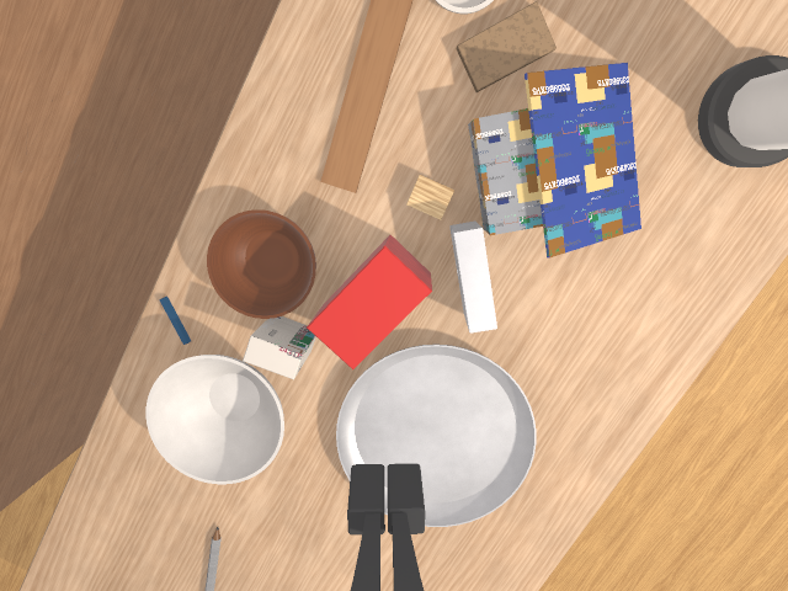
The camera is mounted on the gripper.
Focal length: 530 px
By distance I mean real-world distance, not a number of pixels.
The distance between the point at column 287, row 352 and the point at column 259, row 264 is 105 mm.
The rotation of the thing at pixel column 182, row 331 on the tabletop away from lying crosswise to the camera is 66 degrees.
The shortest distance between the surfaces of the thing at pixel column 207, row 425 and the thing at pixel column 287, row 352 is 11 mm.
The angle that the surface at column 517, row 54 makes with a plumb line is 90 degrees.
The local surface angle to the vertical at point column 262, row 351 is 90 degrees.
